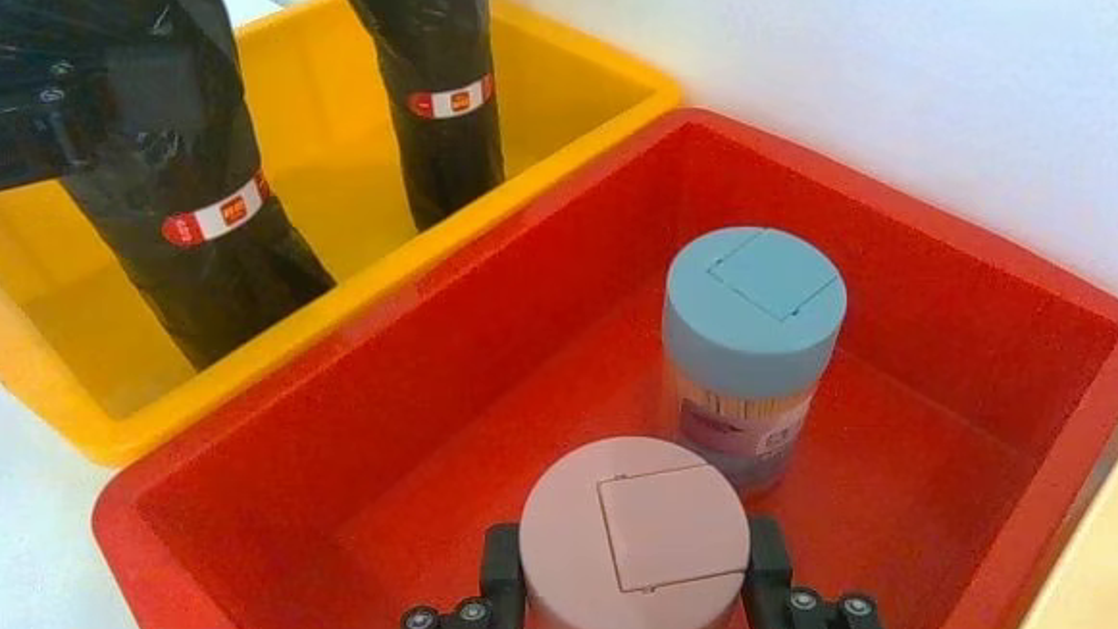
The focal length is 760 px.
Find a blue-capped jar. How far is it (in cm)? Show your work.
Location: (757, 302)
Opposite edges: (665, 322), (816, 384)
Span in the image = sqrt((816 - 665)**2 + (384 - 322)**2) = 163 px
Real span ~ 4.5 cm
Distance from the camera = focal length * real span / span in the image = 760 * 4.5 / 163 = 21.0 cm
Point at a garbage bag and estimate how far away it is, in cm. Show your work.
Location: (106, 20)
Opposite edges: (31, 168), (241, 85)
Span in the image = sqrt((241 - 31)**2 + (168 - 85)**2) = 226 px
Real span ~ 5.3 cm
Distance from the camera = focal length * real span / span in the image = 760 * 5.3 / 226 = 17.8 cm
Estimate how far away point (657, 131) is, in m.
0.278
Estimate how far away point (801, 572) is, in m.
0.239
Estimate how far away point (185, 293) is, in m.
0.226
